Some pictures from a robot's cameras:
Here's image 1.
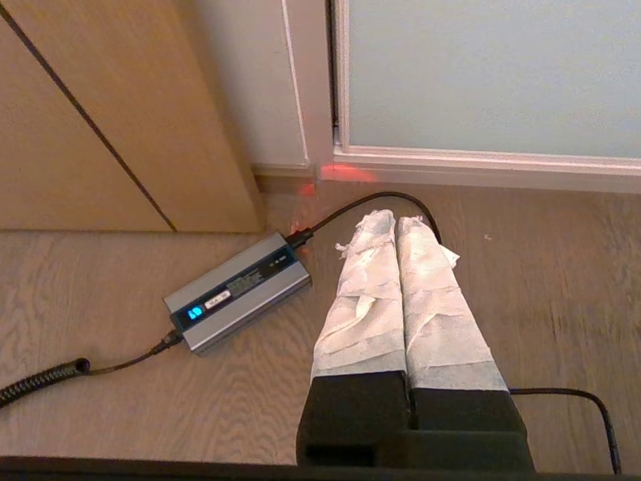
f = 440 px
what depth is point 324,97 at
Around 66.1 centimeters.
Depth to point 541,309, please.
It's roughly 71.7 centimeters from the lens.
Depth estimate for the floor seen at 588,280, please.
Maybe 73.2 centimeters.
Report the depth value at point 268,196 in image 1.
84.9 centimeters.
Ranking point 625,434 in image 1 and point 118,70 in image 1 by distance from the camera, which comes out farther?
point 625,434 in image 1
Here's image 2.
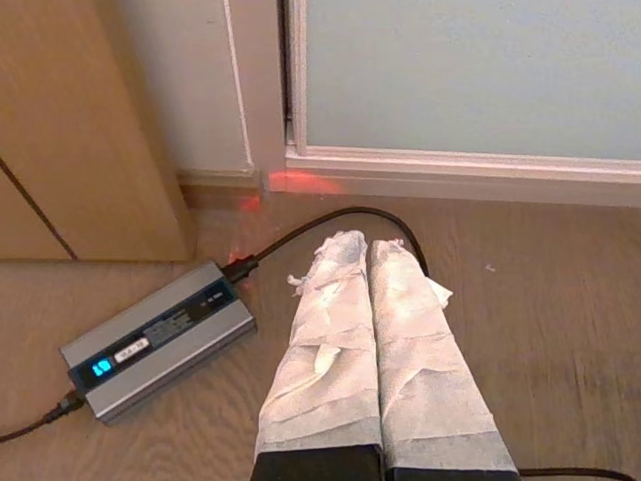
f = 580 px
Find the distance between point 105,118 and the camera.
Looks like 53.0 centimeters.
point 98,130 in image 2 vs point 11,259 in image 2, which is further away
The more distant is point 11,259 in image 2.
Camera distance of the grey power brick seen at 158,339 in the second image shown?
That's 69.1 centimeters.
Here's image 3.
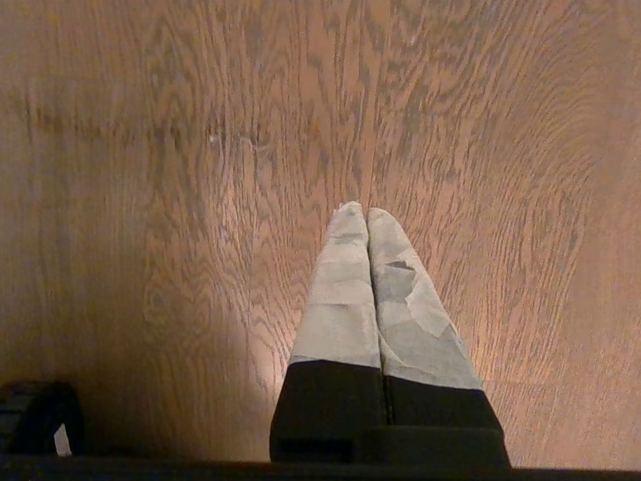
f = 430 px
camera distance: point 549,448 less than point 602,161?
No
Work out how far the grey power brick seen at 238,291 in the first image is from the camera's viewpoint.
Roughly 71.2 centimeters.
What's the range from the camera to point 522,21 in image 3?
Point 522,21 in image 3 sits about 45.3 centimeters away.
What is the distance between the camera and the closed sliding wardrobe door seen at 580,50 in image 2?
About 63.8 centimeters from the camera.
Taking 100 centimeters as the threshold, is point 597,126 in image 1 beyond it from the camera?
No
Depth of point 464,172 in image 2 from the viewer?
81.0 centimeters or so.
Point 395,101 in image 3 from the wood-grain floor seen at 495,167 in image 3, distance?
It comes to 13.7 centimeters.
